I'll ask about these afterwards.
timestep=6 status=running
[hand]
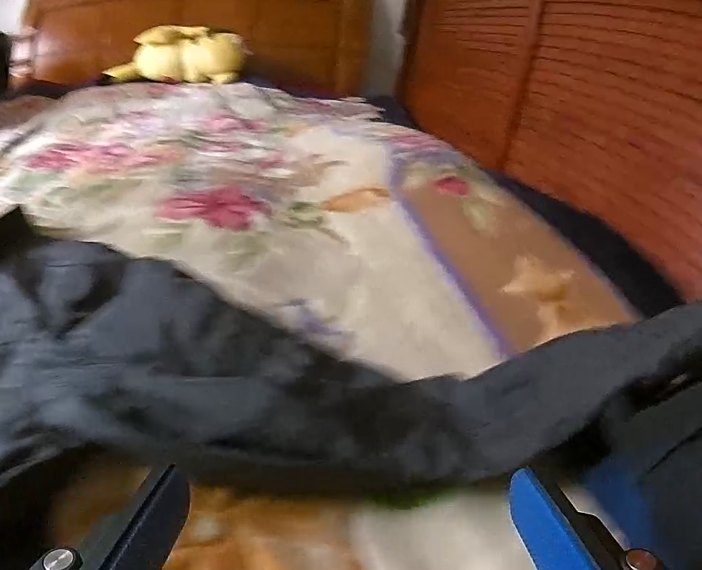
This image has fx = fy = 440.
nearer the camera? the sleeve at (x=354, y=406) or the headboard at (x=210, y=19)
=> the sleeve
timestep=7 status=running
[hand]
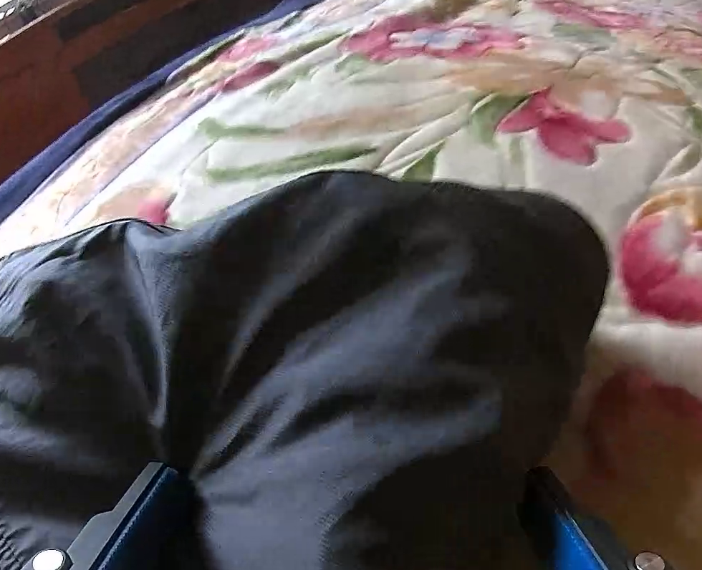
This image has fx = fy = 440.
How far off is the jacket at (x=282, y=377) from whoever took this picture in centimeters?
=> about 10.5 cm
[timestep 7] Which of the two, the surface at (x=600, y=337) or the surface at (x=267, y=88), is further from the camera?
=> the surface at (x=267, y=88)
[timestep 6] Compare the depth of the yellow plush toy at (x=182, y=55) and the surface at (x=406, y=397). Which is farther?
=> the yellow plush toy at (x=182, y=55)
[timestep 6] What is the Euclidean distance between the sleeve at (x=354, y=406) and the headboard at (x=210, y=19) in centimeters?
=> about 159.1 cm
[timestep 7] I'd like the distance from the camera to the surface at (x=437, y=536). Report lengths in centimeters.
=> about 7.7 cm
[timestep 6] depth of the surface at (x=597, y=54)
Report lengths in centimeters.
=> about 54.0 cm
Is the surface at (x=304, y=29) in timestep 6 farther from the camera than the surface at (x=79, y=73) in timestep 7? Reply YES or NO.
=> YES
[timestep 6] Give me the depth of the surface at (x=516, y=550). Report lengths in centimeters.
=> about 23.3 cm
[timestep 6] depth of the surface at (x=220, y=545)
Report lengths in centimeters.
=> about 21.8 cm
